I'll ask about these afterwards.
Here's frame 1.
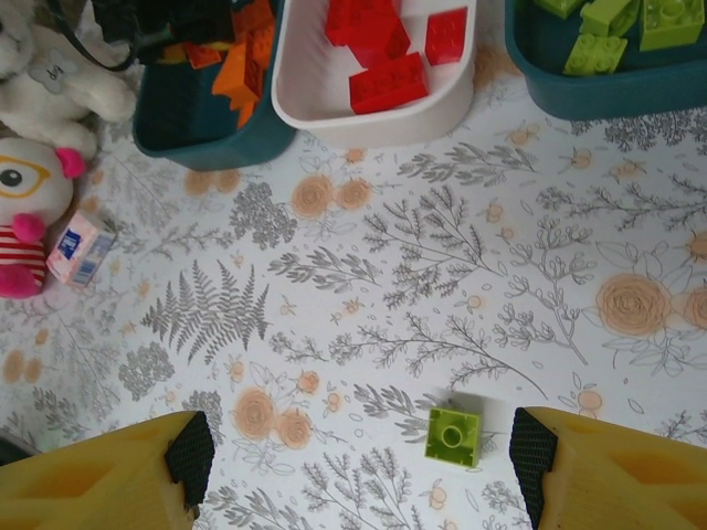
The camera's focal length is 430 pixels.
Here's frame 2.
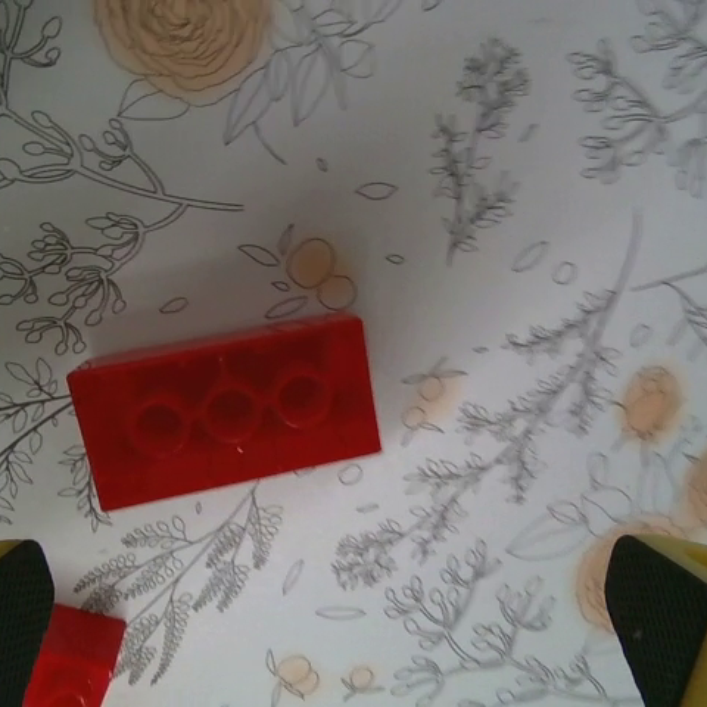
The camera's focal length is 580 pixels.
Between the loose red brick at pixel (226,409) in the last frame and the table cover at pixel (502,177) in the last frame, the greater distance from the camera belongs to the table cover.
